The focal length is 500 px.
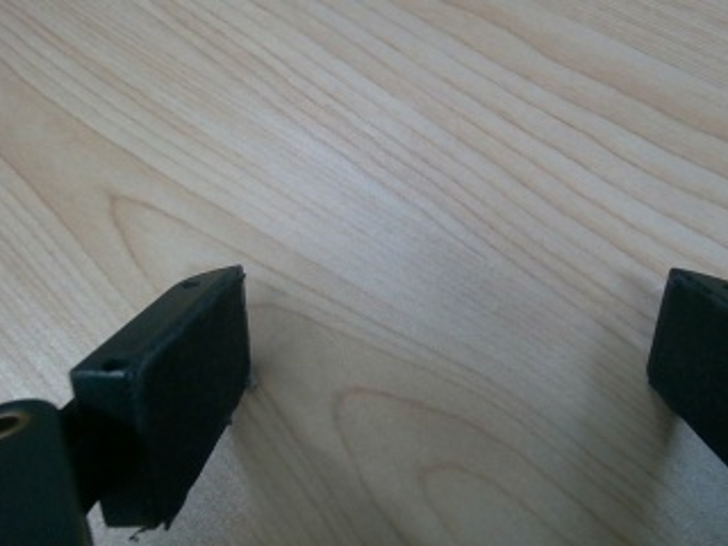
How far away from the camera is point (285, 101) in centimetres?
13.7

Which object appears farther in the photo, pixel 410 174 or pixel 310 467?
pixel 410 174

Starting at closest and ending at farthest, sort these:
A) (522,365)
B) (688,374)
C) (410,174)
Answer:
1. (688,374)
2. (522,365)
3. (410,174)

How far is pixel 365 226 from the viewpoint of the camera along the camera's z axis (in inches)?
4.57

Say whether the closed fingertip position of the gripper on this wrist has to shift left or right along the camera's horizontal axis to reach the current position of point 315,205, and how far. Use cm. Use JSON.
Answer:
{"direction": "left", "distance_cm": 2.8}

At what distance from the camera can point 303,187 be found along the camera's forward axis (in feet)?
0.401

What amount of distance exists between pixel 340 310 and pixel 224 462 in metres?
0.037

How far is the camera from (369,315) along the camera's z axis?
0.106 meters

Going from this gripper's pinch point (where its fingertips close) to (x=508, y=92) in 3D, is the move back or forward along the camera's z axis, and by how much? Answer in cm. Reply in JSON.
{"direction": "forward", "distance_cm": 2.2}

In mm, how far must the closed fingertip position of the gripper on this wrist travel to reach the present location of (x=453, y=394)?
22

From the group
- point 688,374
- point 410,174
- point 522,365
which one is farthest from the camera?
point 410,174

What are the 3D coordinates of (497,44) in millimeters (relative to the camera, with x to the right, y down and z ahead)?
(39, -67, 142)

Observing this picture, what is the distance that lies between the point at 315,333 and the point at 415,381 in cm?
2.3

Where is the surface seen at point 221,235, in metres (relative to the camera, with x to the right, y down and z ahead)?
(-0.033, -0.009, 0.118)

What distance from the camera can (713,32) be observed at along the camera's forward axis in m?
0.139

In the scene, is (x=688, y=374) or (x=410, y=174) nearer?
(x=688, y=374)

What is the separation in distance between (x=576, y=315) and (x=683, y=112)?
7.0 centimetres

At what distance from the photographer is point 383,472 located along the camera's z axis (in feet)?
0.298

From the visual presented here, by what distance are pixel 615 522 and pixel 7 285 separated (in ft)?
0.440

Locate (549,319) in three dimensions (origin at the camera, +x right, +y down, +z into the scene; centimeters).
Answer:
(3.9, 1.0, 10.2)

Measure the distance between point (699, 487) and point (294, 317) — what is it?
0.276 ft

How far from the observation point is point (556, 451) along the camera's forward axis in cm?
9.0

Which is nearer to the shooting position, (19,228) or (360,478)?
(360,478)

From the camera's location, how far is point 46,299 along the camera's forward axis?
11.3 centimetres

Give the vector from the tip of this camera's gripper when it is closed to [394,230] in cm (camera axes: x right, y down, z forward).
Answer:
(-1.0, -1.8, 0.4)

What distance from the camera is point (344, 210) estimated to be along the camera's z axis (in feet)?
0.388

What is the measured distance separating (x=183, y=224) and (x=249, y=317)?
0.099ft
